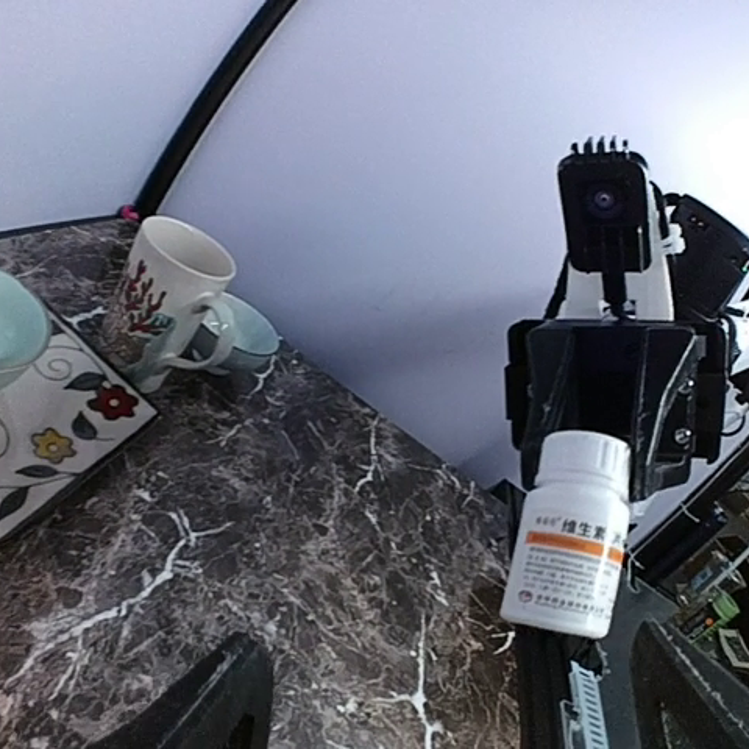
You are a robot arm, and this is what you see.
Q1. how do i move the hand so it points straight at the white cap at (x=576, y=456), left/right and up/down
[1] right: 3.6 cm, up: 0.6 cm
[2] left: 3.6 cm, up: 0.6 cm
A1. 1

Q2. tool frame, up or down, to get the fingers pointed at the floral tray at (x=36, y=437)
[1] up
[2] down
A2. 2

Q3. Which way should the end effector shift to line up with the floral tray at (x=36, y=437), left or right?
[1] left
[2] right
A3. 1

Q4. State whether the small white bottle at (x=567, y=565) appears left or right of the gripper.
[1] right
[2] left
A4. 1

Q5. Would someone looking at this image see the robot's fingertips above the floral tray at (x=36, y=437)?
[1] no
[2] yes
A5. 1

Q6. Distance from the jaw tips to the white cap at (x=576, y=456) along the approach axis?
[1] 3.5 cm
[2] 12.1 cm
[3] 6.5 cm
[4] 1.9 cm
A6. 3

